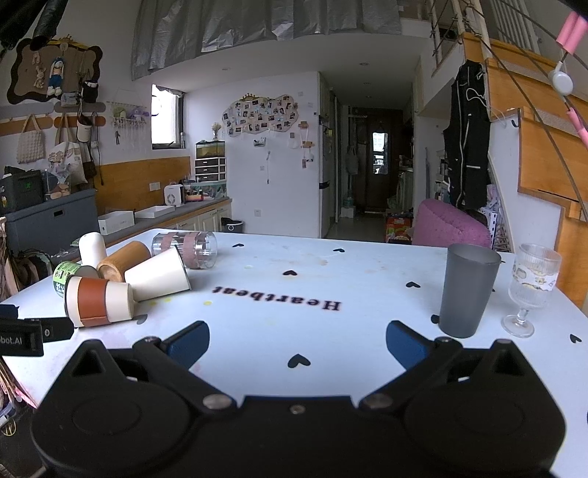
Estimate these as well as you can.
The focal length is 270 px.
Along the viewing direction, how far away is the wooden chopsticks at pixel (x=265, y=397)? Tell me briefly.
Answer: I can't find the wooden chopsticks in this picture.
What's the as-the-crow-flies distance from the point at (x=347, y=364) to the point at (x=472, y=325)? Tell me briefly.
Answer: Roughly 17.8 centimetres in a straight line.
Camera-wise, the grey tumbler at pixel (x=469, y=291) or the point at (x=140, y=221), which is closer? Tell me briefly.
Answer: The grey tumbler at pixel (x=469, y=291) is in front.
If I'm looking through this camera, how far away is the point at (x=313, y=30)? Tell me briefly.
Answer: Its depth is about 152.8 centimetres.
